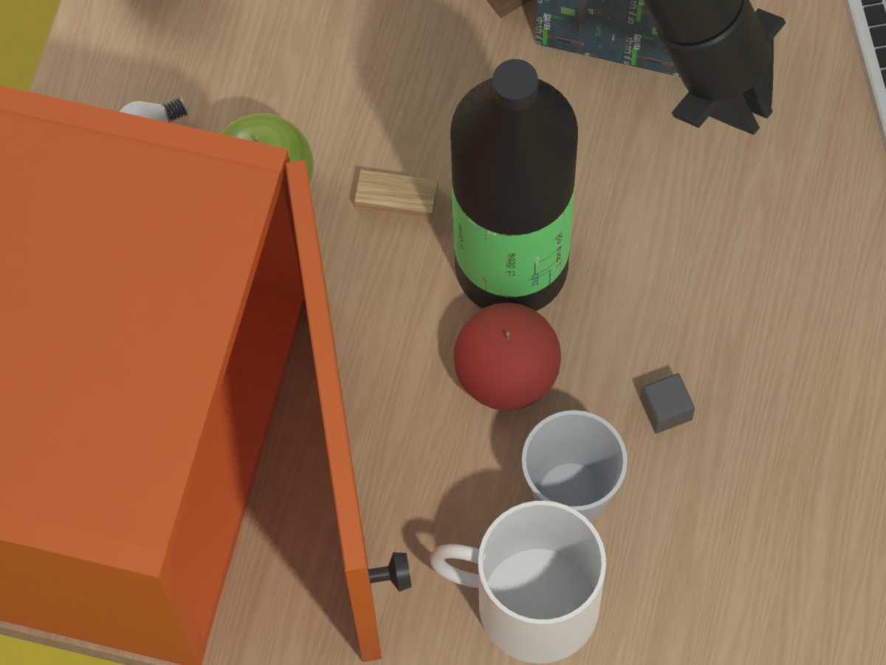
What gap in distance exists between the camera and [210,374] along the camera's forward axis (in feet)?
5.40

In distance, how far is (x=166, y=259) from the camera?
1677 millimetres

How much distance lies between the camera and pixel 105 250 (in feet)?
5.51

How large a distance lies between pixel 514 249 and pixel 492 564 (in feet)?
0.75

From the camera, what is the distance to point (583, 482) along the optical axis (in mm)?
1867

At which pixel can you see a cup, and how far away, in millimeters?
[575,462], 1869 millimeters

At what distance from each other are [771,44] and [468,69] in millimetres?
402

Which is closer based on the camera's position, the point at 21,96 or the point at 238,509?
the point at 21,96

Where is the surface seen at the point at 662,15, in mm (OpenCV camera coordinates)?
(138, -198, 1568)

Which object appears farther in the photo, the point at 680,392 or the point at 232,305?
the point at 680,392

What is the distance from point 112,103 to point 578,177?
37.6cm

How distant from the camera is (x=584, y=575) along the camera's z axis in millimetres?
1840

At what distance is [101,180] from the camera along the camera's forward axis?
5.573ft

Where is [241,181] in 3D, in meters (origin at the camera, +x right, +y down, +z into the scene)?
(-0.136, -0.102, 1.697)

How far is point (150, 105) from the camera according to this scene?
6.423ft

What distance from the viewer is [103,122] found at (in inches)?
67.49

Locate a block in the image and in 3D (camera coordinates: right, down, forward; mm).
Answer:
[667,403], at (167, 52, 1860)

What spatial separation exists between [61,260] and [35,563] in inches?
7.99

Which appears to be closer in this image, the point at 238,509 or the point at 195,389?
the point at 195,389
